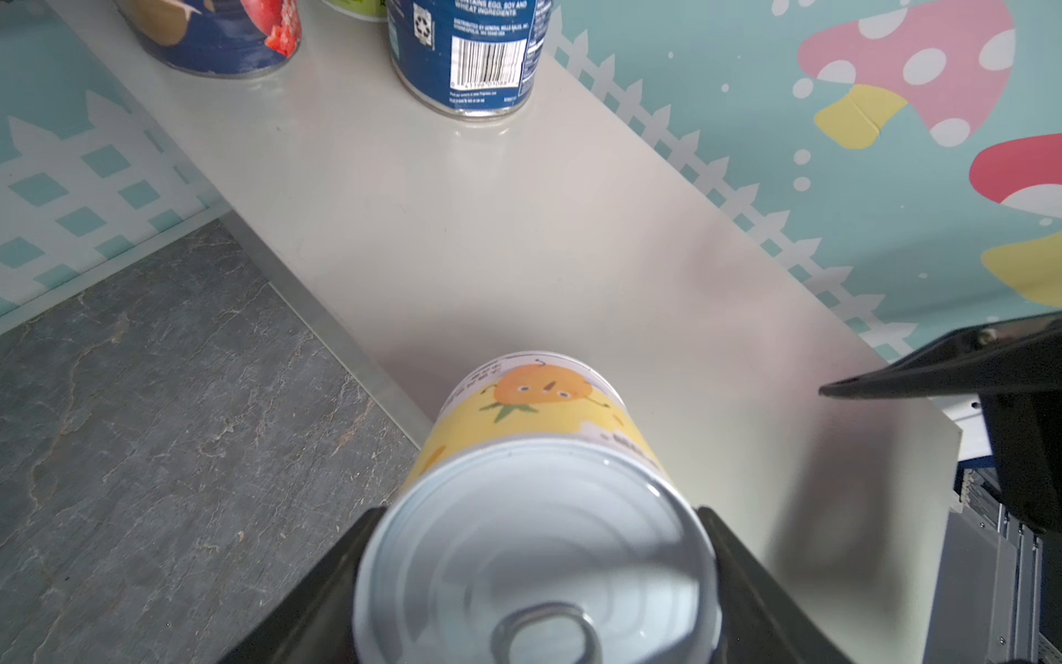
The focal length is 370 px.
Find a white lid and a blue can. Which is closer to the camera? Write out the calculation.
White lid: pixel (543, 527), depth ≈ 7.0 cm
Blue can: pixel (466, 47), depth ≈ 17.7 cm
Comparison: 7.0 < 17.7
Closer: white lid
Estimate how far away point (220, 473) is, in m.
0.406
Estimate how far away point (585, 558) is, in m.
0.070
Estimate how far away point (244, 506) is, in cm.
40.1
